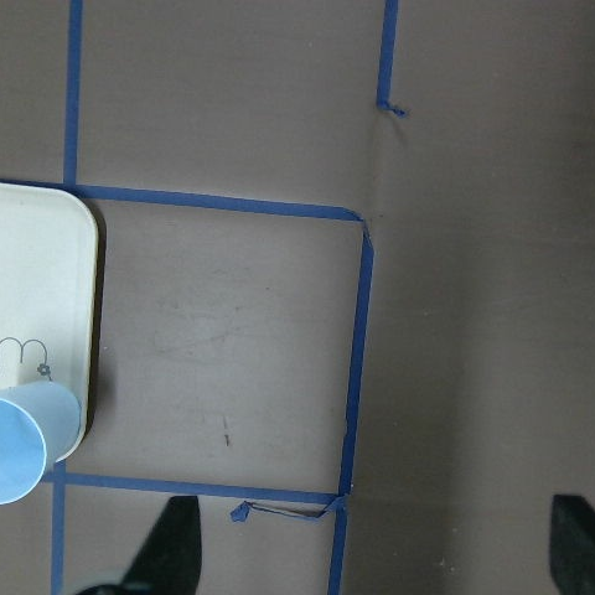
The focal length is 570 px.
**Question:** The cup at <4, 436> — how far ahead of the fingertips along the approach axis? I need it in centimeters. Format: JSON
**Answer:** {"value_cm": 28.3}

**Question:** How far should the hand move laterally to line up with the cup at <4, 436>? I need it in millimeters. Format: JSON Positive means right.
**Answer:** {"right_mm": -277}

